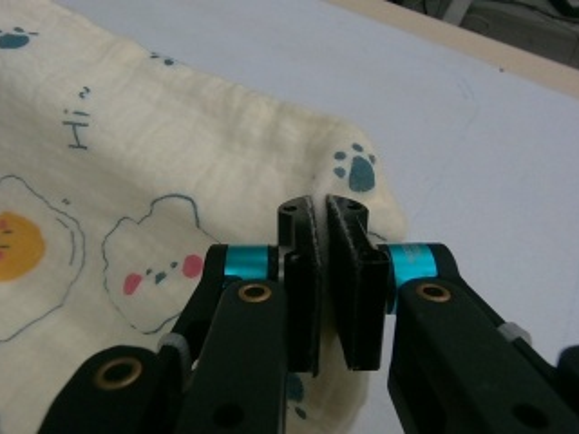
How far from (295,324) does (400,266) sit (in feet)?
0.08

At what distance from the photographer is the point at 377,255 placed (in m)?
0.08

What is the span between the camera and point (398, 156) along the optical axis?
0.21m

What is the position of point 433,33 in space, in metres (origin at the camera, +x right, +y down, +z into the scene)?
(0.105, -0.135, 0.290)

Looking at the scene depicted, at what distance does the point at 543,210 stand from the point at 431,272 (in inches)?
5.86

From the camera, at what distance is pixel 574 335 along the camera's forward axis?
0.515 ft

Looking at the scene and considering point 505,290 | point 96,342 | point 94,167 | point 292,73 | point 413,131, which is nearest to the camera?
point 96,342

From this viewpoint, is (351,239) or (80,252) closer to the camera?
(351,239)

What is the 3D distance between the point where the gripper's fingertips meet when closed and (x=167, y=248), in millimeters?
50

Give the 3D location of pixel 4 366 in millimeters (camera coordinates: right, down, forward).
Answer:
(-100, 52, 134)

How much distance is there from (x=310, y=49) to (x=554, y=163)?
15.8 cm

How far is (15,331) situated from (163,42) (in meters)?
0.19

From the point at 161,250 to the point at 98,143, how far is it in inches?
1.83

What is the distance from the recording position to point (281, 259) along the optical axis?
80 millimetres

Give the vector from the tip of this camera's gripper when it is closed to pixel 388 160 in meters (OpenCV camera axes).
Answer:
(0.045, -0.036, 0.092)

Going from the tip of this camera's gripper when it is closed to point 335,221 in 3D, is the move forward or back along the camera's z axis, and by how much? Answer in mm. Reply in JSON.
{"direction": "back", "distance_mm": 22}

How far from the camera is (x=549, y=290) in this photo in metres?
0.17

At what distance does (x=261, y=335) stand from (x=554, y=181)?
20.6 cm

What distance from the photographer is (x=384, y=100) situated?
233 mm

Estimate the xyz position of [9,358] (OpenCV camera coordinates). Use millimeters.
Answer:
(-99, 50, 135)

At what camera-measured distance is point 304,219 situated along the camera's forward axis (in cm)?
8.9

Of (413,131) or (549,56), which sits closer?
(413,131)

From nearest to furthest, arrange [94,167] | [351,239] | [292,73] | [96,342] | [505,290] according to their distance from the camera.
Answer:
[351,239] → [96,342] → [94,167] → [505,290] → [292,73]

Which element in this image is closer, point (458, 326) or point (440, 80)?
point (458, 326)

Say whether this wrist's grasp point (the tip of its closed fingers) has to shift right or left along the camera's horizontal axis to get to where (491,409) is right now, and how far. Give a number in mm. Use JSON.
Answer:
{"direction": "right", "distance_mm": 18}

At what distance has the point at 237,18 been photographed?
27.4 centimetres

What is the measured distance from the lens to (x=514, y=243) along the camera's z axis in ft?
0.59
